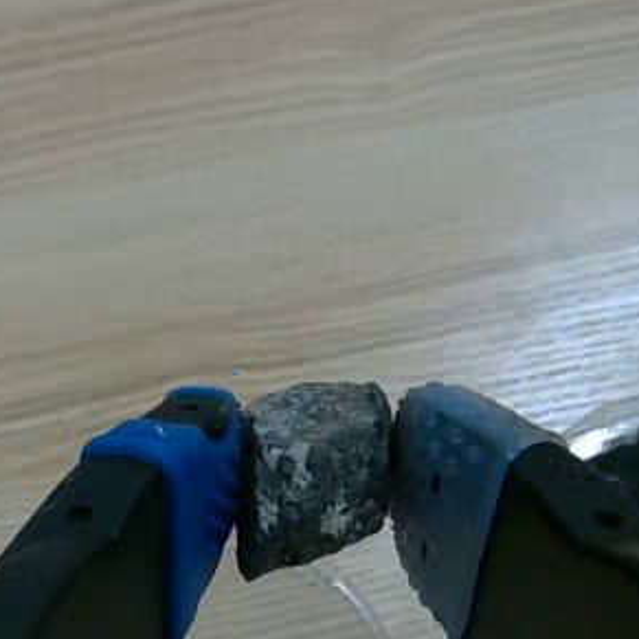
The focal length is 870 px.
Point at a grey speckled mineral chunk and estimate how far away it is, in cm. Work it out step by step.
Position in the image: (317, 486)
Edge pixels: (315, 383), (315, 558)
Apparent span = 558 - 383 = 175 px
Actual span ≈ 3.0 cm
Depth = focal length × actual span / apparent span = 870 × 3.0 / 175 = 14.9 cm
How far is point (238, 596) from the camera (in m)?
0.203
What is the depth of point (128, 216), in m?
0.249
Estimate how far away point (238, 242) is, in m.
0.242
